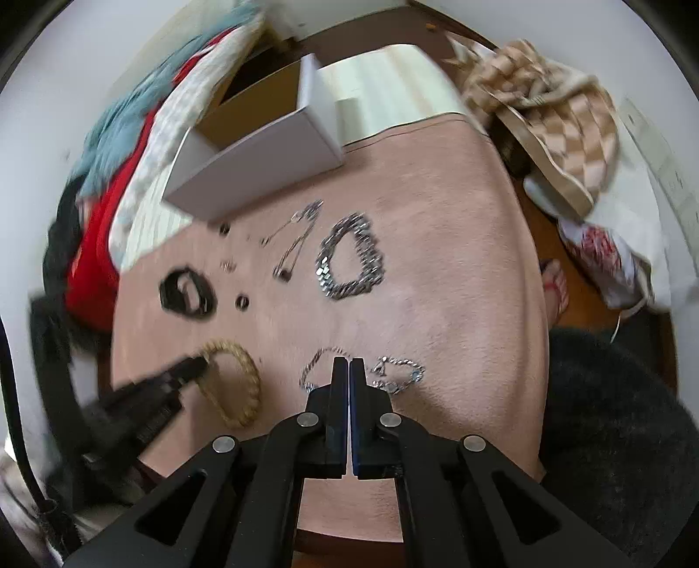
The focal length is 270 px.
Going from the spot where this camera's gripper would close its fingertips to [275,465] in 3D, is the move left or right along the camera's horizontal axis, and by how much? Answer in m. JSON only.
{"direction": "left", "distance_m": 0.020}

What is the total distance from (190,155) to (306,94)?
0.192m

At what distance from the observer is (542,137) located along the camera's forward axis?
37.8cm

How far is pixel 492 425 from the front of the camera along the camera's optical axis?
0.425 feet

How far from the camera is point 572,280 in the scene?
0.470 metres

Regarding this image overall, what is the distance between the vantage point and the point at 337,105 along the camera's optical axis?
25.1 cm

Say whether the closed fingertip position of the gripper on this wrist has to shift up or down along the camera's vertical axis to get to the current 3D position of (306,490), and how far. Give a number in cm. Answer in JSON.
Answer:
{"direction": "down", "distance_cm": 10.7}

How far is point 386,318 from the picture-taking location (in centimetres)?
17.3

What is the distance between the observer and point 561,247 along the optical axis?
495mm

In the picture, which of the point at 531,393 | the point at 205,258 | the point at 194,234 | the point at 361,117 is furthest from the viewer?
the point at 194,234

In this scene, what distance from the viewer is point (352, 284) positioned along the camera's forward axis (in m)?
0.188

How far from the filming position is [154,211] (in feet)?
1.251

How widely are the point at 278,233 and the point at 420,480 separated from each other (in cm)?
21.8

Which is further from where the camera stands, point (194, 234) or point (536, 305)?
point (194, 234)

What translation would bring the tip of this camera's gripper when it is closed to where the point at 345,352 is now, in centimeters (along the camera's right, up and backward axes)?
(-0.3, -0.1, -4.8)

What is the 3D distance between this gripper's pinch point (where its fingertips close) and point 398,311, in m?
0.059

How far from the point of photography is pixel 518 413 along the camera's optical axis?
12.7 cm

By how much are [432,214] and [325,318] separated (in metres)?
0.106

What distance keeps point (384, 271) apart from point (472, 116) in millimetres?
186

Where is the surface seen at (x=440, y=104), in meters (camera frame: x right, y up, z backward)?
(0.088, 0.182, -0.195)

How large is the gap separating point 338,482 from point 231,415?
0.110 m

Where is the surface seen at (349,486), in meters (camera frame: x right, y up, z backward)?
(0.002, -0.129, -0.151)

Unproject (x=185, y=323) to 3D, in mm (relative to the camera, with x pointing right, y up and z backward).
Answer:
(-178, -30, -258)

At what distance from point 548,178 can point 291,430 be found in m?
0.584

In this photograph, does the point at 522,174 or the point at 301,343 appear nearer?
the point at 301,343

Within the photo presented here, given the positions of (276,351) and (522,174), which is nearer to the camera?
(276,351)

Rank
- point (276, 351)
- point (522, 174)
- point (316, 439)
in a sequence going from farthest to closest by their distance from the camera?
point (522, 174)
point (276, 351)
point (316, 439)
